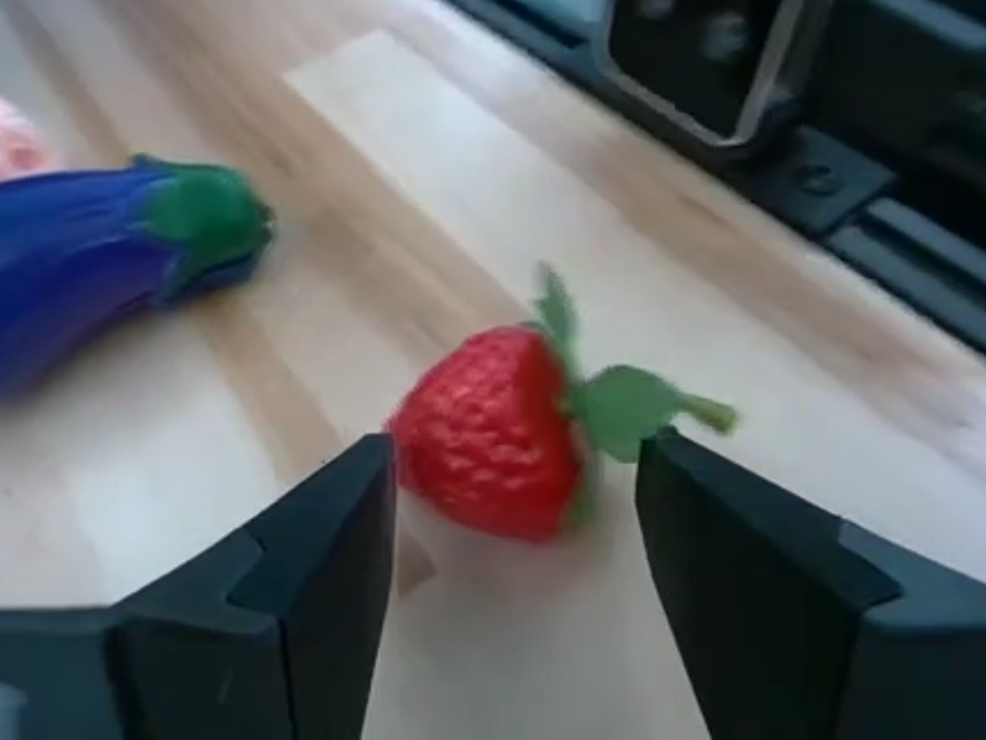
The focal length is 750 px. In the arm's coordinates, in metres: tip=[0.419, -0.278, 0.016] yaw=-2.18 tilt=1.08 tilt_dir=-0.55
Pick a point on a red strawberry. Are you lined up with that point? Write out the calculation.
Red strawberry: pixel (484, 429)
Spot straight below the gripper: (512, 462)
Gap right in the picture ≈ -0.003 m
Gap up in the picture ≈ 0.003 m
Picture right, in the arm's axes = (cos(yaw), sin(yaw)) = (cos(-2.18), sin(-2.18)) = (-0.572, -0.820)
Picture up, in the arm's axes = (-sin(yaw), cos(yaw)) = (0.820, -0.572)
Move = gap right × picture right + gap up × picture up = -0.003 × (-0.572, -0.820) + 0.003 × (0.820, -0.572) = (0.004, 0.001) m
Goal = tip + move = (0.419, -0.278) + (0.004, 0.001) = (0.423, -0.277) m
Distance to move = √(0.004² + 0.001²) = 0.004 m
Lined up (within 0.02 m)? 0.004 < 0.02, so yes
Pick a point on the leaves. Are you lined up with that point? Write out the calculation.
Leaves: pixel (625, 399)
Spot straight below the gripper: (512, 462)
Gap right in the picture ≈ 0.018 m
Gap up in the picture ≈ 0.010 m
Picture right, in the arm's axes = (cos(yaw), sin(yaw)) = (cos(-2.18), sin(-2.18)) = (-0.572, -0.820)
Picture up, in the arm's axes = (-sin(yaw), cos(yaw)) = (0.820, -0.572)
Move = gap right × picture right + gap up × picture up = 0.018 × (-0.572, -0.820) + 0.010 × (0.820, -0.572) = (-0.002, -0.020) m
Goal = tip + move = (0.419, -0.278) + (-0.002, -0.020) = (0.417, -0.298) m
Distance to move = √((-0.002)² + (-0.020)²) = 0.02010 m
Lined up (within 0.02 m)? 0.02010 ≥ 0.02, so no
